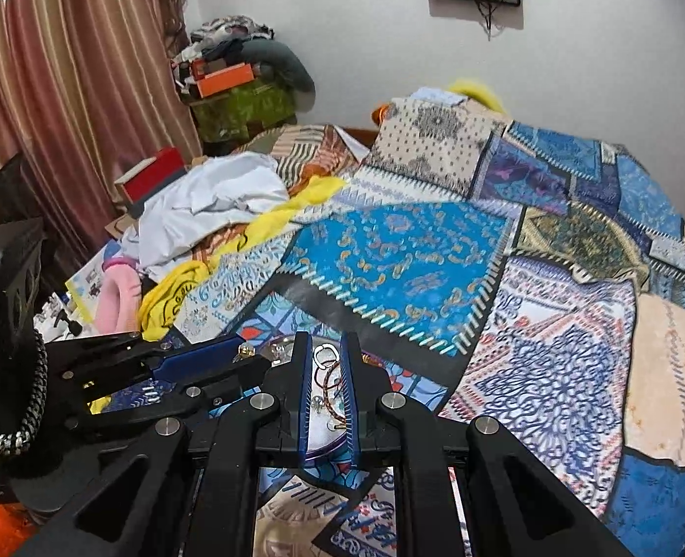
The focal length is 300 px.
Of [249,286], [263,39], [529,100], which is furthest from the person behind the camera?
[263,39]

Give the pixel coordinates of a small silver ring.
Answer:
(326, 351)

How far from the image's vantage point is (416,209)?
14.86 inches

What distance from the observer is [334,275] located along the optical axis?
301mm

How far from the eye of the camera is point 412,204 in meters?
0.38

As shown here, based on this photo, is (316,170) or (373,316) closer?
(373,316)

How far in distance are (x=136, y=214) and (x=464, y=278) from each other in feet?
3.71

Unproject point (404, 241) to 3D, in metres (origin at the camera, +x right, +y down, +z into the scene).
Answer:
(0.069, -0.041, 0.332)

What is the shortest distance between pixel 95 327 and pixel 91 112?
1.30 m

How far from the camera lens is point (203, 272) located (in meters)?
0.58

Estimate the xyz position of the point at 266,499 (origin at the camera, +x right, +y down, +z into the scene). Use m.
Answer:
(-0.049, 0.155, 0.165)

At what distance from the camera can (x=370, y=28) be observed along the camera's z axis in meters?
1.07

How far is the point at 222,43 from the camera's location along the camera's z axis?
1080 millimetres

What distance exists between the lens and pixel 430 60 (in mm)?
1079

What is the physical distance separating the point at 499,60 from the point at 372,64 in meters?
0.63

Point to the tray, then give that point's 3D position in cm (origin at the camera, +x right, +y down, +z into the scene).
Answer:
(330,452), at (-0.6, 11.2, 17.3)

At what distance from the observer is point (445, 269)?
29.7 centimetres

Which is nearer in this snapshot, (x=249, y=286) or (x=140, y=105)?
(x=249, y=286)

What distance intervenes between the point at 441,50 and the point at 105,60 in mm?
1727
